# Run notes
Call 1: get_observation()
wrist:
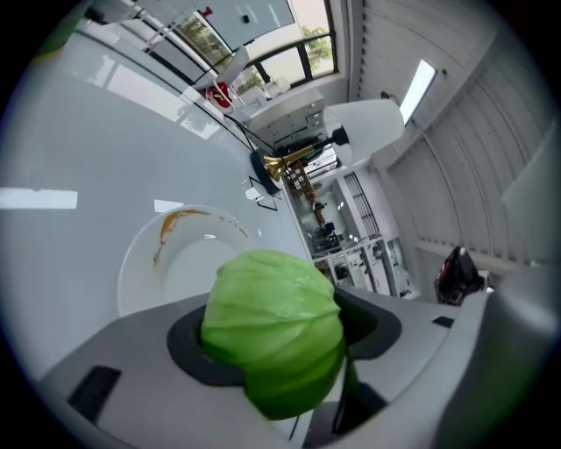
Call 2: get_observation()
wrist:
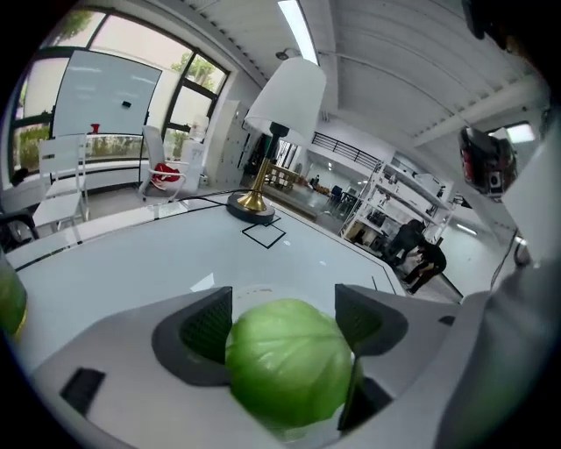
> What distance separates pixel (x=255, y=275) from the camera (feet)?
0.6 ft
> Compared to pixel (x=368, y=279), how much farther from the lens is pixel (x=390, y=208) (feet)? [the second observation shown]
6.4 ft
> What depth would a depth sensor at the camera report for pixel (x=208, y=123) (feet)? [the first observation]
0.6 ft
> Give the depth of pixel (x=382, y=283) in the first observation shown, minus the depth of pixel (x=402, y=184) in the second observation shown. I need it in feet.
1.1 ft
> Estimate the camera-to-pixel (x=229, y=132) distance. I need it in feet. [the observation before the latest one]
0.8 ft
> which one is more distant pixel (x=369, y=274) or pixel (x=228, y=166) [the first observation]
pixel (x=369, y=274)
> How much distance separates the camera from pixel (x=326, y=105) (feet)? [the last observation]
7.7 ft
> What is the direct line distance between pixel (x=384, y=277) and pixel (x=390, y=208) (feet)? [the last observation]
9.0 ft
